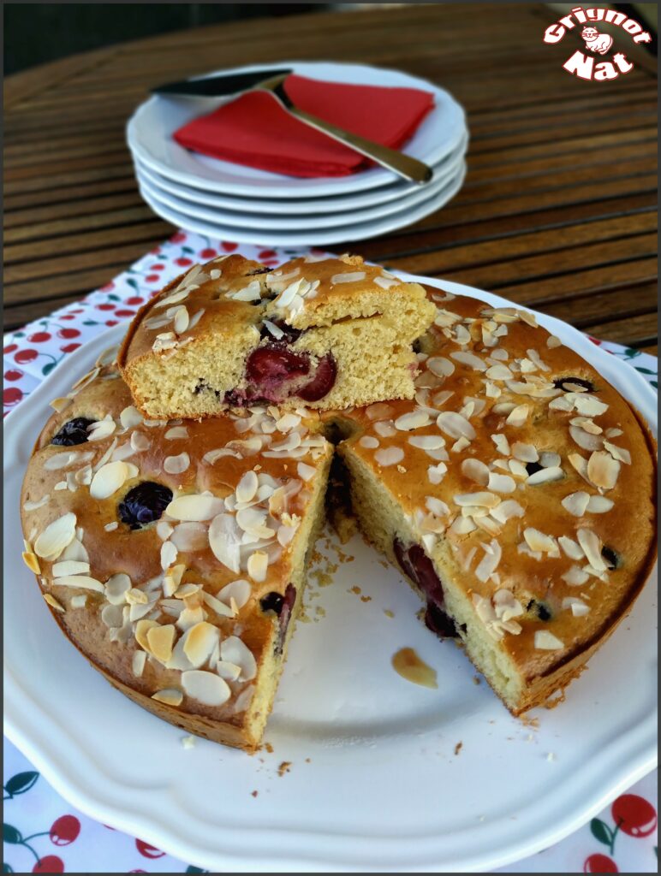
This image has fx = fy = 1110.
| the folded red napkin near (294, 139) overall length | 15.6cm |
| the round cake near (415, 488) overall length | 28.1cm |
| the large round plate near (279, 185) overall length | 20.3cm |
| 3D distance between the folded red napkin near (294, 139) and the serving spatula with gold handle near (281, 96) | 3.6cm |
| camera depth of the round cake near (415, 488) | 50.3cm |
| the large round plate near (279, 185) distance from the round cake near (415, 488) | 23.4cm |
